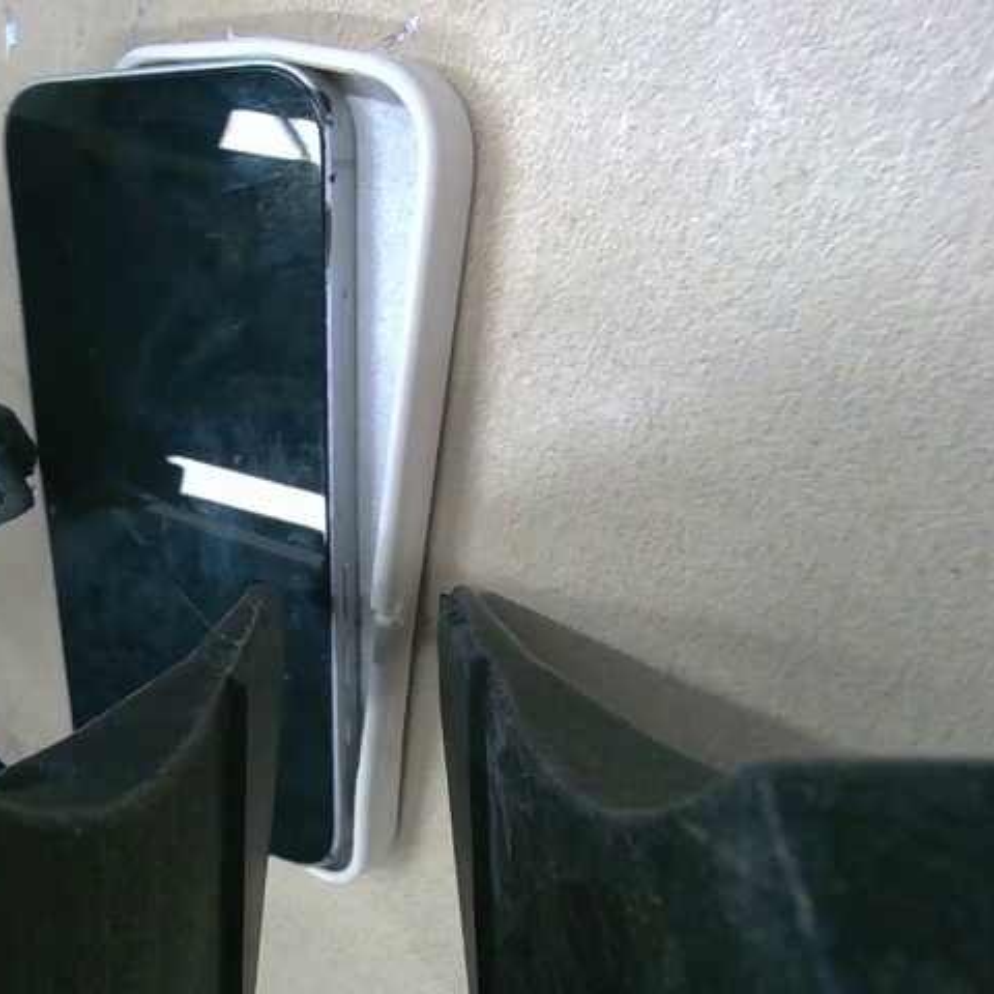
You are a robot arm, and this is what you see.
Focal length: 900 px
(1) Tell me the sideways distance I'd have to cover to line up with the phone case seen at <411, 125>. Report lengths in millimeters.
Solution: Right: 7 mm
(2) tcp to the phone case seen at <411, 125> along the approach axis, how far
1. 65 mm
2. 42 mm
3. 18 mm
4. 28 mm
Solution: 2
